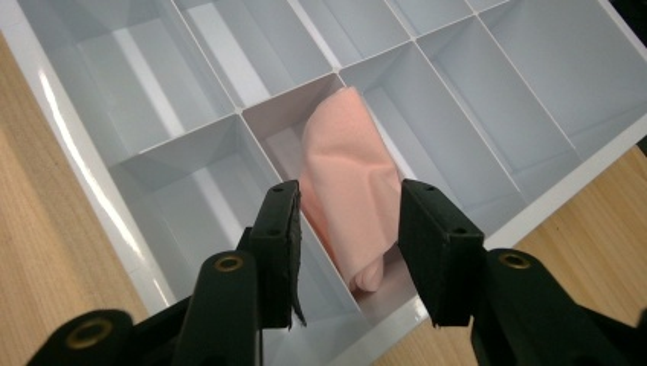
[request] Estimate how far pixel (45,73) lies from the white divided tray at (69,144) in the physical scene. A rough figure will do.
[reply] 3 cm.
[request] How much extra distance from the camera does pixel (61,35) have compared with pixel (275,281)?
A. 7 cm
B. 10 cm
C. 3 cm
D. 5 cm
[reply] B
[request] what is distance of the white divided tray at (69,144) to the camera
A. 23 cm
B. 16 cm
C. 33 cm
D. 12 cm
[reply] D
